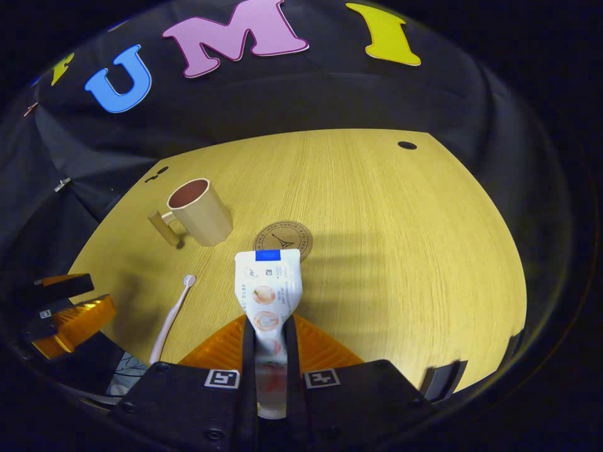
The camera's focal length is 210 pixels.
### So is point (391, 290) further from the camera than 11 centimeters, would you say?
yep

### I'm checking: point (389, 160) further than 61 centimeters from the camera?
nope

### How far is point (391, 290) located from point (112, 172)?
111 centimeters

### Is point (348, 130) more than 90 centimeters from where the picture was taken?
nope

### Depth reading at point (112, 172)?
59 centimeters

### Depth of point (210, 247) from the viewer?
31 centimeters

### I'm wondering how far point (312, 290) is from point (389, 160).
37 centimeters

